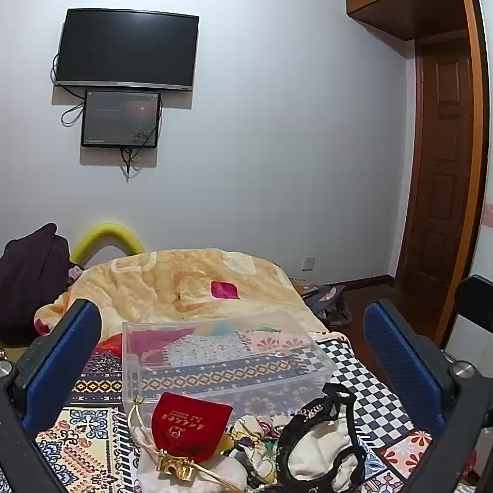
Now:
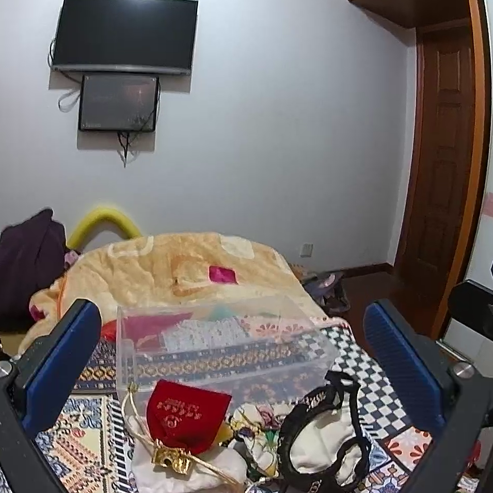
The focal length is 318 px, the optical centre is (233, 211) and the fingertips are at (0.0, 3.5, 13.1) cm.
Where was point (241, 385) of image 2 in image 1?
[242, 397]
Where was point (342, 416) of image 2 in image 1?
[339, 427]
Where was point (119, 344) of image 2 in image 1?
[124, 358]
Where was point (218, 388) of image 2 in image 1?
[220, 400]
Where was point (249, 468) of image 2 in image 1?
[249, 476]
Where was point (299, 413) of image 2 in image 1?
[297, 423]
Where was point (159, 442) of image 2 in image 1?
[164, 451]
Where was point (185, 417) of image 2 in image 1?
[188, 427]
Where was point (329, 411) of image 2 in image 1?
[326, 422]
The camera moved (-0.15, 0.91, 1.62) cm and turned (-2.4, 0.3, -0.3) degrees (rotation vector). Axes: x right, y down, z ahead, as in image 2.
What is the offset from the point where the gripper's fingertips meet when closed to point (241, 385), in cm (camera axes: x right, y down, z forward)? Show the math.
Match in image 1: (242, 397)
Lens distortion: too large to triangulate
Estimated depth ≈ 30.5 cm
Right of the camera ≈ 0.9 cm
Down from the camera ≈ 18.7 cm
From the fingertips = (right, down, depth) - fingertips = (0.9, 18.7, 30.5) - (0.0, 3.5, 13.1) = (0.9, 15.2, 17.4) cm
If I closed now, would that point be between the fingertips? no
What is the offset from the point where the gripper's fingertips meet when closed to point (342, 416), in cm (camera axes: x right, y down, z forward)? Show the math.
Match in image 1: (339, 427)
Lens distortion: too large to triangulate
Estimated depth ≈ 27.9 cm
Right of the camera ≈ 11.9 cm
Down from the camera ≈ 22.4 cm
From the fingertips = (right, down, depth) - fingertips = (11.9, 22.4, 27.9) - (0.0, 3.5, 13.1) = (11.9, 18.9, 14.8) cm
If I closed now, would that point be between the fingertips? no
